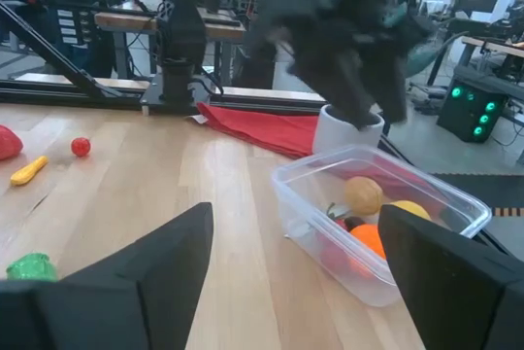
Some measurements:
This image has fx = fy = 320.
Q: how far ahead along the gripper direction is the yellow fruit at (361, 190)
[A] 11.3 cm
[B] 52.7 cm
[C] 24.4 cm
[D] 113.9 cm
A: C
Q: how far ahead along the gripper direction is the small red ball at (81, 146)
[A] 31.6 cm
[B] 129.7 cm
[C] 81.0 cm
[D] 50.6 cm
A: A
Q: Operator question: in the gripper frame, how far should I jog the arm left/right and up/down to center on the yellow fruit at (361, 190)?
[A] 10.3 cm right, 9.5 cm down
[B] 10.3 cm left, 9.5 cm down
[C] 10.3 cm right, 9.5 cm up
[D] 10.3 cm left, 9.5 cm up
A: A
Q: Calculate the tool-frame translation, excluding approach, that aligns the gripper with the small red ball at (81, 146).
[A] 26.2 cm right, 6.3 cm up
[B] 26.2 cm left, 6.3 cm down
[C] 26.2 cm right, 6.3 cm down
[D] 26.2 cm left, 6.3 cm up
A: B
